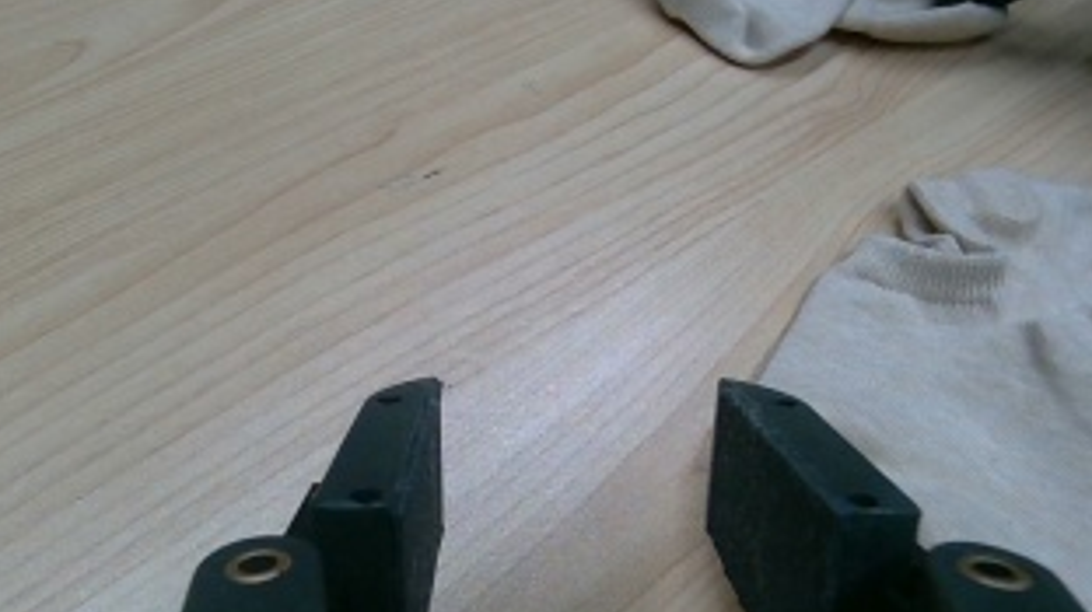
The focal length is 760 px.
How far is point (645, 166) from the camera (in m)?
0.21
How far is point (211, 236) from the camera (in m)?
0.19
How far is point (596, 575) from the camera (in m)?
0.14
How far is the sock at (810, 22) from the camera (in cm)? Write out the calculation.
Physical span ≈ 10.7 cm
Opposite edges: (684, 22), (1002, 22)
Apparent span = 1002 - 684 = 318 px
Depth = focal length × physical span / apparent span = 760 × 10.7 / 318 = 25.6 cm
